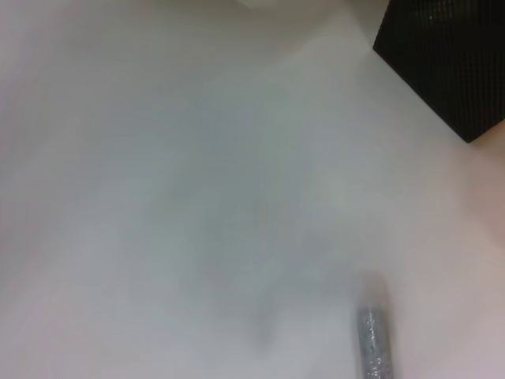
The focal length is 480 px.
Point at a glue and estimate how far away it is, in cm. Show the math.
Location: (371, 339)
Edge pixels: (358, 344), (389, 341)
Apparent size = √((389 - 358)² + (344 - 341)²) = 31 px
Real size ≈ 1.4 cm
Distance from the camera = focal length × real size / apparent size = 480 × 1.4 / 31 = 21.7 cm
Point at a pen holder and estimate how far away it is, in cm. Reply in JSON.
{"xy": [450, 54], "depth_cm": 20.3}
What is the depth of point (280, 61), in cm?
25.8
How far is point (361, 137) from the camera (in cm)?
24.6
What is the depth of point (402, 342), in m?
0.226
